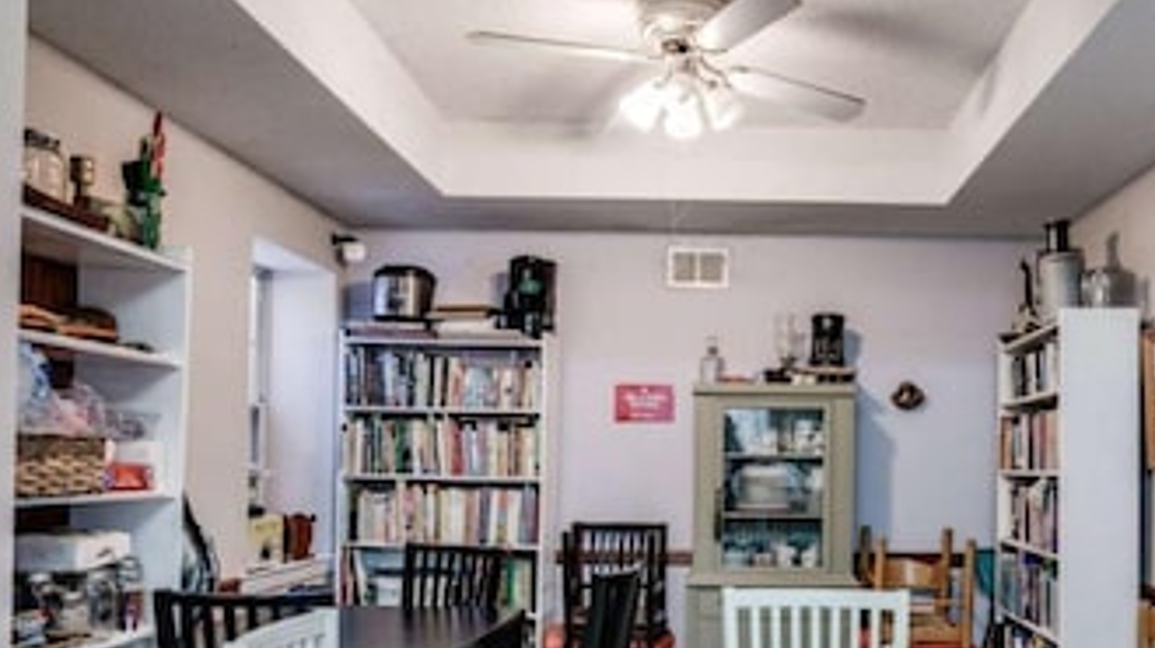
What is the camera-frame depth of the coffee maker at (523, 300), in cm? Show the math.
Edge pixels: (528, 253), (528, 336)
Real span across the view ≈ 37.6 cm
Apparent span = 336 - 253 = 83 px
Focal length ≈ 1050 px
Depth = focal length · real span / apparent span = 1050 · 37.6 / 83 = 475.7 cm
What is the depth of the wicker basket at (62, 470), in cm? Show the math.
Edge pixels: (16, 465), (108, 465)
Real span across the view ≈ 21.0 cm
Apparent span = 108 - 16 = 92 px
Depth = focal length · real span / apparent span = 1050 · 21.0 / 92 = 239.7 cm
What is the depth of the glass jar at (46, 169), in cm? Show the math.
Edge pixels: (46, 133), (46, 198)
Real span across the view ≈ 14.7 cm
Apparent span = 198 - 133 = 65 px
Depth = focal length · real span / apparent span = 1050 · 14.7 / 65 = 237.5 cm
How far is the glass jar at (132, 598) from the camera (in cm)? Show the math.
Edge pixels: (130, 555), (135, 631)
Real span across the view ≈ 19.6 cm
Apparent span = √((135 - 130)² + (631 - 555)²) = 76 px
Depth = focal length · real span / apparent span = 1050 · 19.6 / 76 = 270.8 cm
